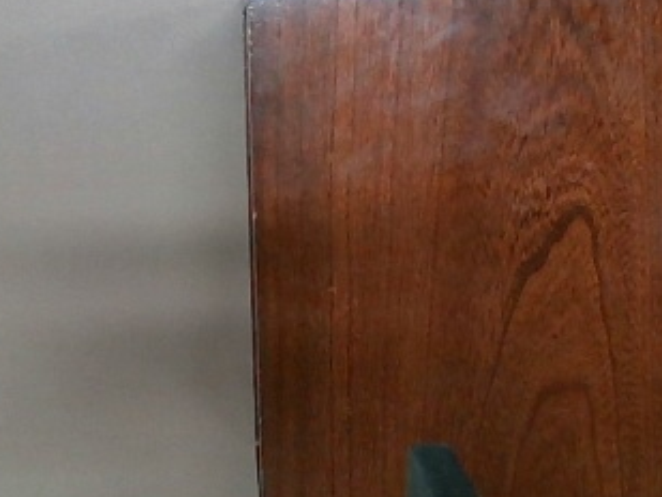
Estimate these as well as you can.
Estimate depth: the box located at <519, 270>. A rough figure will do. 0.42m.
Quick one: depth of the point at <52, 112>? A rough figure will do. 0.57m.
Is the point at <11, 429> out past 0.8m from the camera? No.
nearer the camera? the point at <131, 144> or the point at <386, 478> The point at <386, 478>.
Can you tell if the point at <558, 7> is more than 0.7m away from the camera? No.
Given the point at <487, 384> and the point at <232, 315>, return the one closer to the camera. The point at <487, 384>.
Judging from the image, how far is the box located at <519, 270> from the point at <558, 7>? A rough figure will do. 0.13m.
